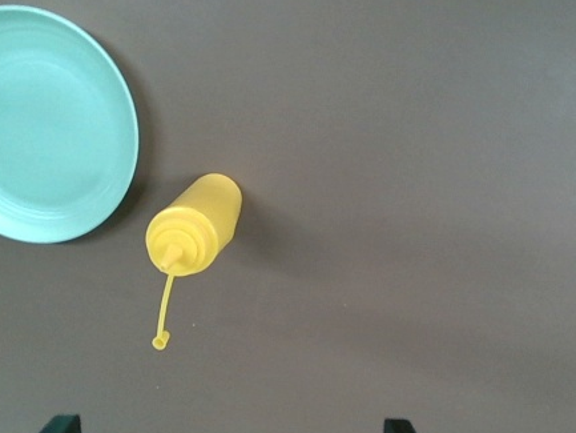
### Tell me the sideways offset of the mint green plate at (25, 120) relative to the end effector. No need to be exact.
Maybe 8 inches left.

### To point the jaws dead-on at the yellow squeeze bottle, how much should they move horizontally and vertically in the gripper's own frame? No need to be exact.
2 inches left and 2 inches up, roughly.

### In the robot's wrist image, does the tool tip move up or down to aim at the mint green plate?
That's a move up.

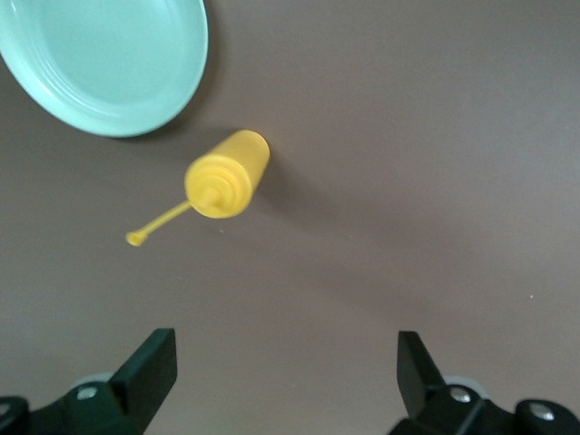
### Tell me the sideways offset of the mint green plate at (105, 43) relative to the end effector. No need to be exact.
Maybe 8 inches left.

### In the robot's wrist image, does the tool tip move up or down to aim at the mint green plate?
That's a move up.

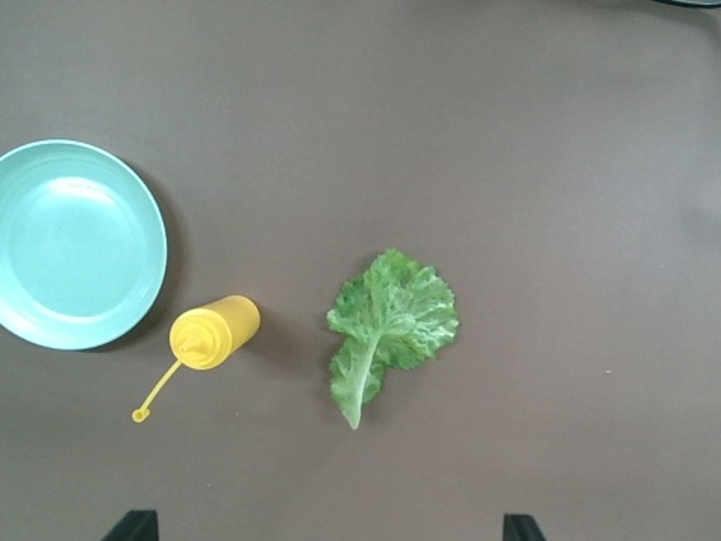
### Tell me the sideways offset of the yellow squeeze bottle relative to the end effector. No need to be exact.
Maybe 4 inches left.

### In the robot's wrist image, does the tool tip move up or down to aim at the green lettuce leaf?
That's a move up.

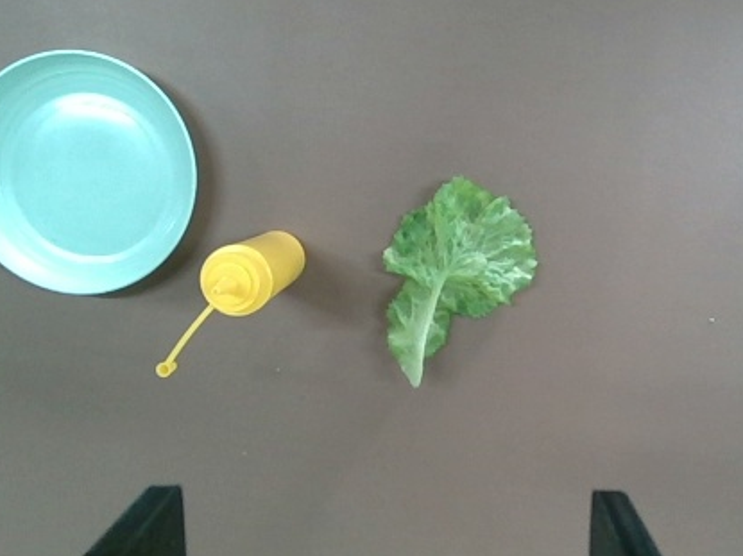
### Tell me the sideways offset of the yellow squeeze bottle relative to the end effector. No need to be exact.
Maybe 4 inches left.

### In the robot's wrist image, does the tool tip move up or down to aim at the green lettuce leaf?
That's a move up.

